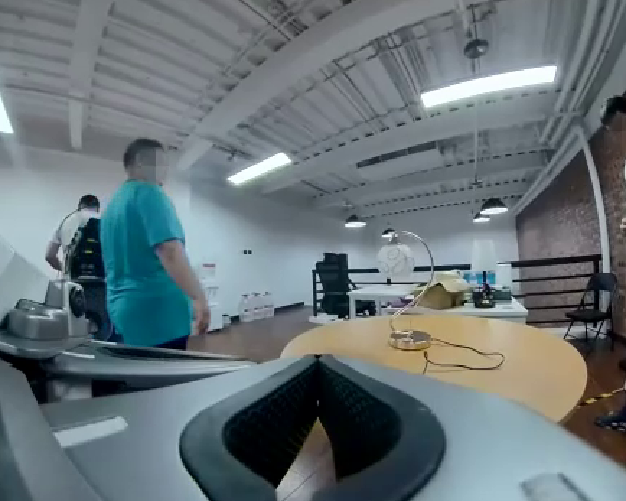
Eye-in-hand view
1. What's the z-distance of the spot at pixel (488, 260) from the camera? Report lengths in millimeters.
1006 mm.
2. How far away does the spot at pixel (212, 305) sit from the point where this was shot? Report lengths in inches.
131.4 in.
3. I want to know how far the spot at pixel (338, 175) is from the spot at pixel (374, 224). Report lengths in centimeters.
193.7 cm.
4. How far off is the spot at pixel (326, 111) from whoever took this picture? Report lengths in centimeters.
253.5 cm.
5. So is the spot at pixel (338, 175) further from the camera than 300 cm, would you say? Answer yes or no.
Yes.
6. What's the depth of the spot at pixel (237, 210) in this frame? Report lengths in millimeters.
4272 mm.
